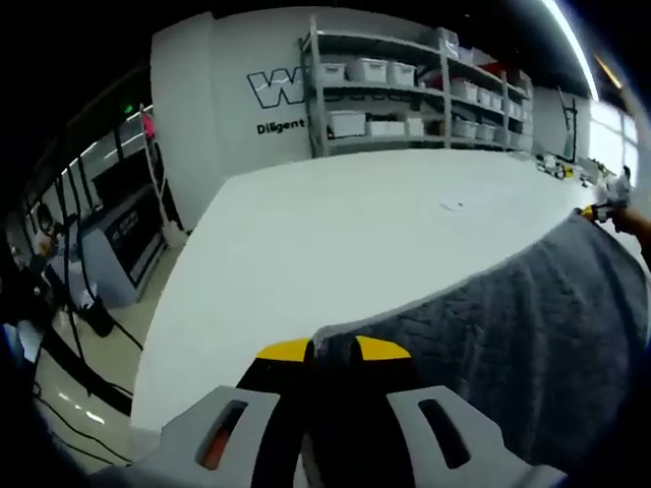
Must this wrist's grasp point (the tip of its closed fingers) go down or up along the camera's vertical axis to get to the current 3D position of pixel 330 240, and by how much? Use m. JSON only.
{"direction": "up", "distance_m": 0.054}

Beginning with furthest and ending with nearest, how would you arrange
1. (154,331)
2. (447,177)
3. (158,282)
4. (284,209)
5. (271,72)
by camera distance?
1. (271,72)
2. (158,282)
3. (447,177)
4. (284,209)
5. (154,331)

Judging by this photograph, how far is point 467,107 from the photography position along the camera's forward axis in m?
2.530

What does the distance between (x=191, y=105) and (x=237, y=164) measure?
1.079 m

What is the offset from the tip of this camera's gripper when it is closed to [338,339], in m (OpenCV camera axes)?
(0.009, 0.017, 0.017)

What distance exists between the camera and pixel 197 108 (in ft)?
6.344

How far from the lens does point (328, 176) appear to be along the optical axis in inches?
21.95

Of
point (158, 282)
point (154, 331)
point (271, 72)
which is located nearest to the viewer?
point (154, 331)

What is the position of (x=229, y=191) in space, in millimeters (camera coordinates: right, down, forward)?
(-291, -150, 569)

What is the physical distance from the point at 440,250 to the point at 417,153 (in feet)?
2.451

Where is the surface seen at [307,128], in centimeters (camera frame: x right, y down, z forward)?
(-28.0, -147.8, 250.5)

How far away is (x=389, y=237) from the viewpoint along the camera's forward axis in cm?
27.4

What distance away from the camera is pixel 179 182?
230.1 centimetres

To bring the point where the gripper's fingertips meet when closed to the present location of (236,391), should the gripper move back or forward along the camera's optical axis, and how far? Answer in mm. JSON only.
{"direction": "back", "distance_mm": 63}

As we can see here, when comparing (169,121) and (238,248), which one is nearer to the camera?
(238,248)

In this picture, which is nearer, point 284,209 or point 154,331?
point 154,331

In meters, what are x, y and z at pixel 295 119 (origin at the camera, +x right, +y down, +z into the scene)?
(-0.432, -1.574, 2.408)

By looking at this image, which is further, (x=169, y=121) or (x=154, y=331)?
(x=169, y=121)

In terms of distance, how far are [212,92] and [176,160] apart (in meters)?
0.996

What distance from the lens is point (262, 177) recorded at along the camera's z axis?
0.656 meters

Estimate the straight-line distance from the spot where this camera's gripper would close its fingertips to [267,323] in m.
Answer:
0.075

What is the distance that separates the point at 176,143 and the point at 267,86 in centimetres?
137.3

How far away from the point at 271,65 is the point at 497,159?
104.88 inches

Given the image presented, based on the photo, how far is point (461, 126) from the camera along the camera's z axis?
2360mm

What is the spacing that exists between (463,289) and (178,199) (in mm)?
3193

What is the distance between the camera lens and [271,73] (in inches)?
79.31

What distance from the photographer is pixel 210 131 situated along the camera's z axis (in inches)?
84.37
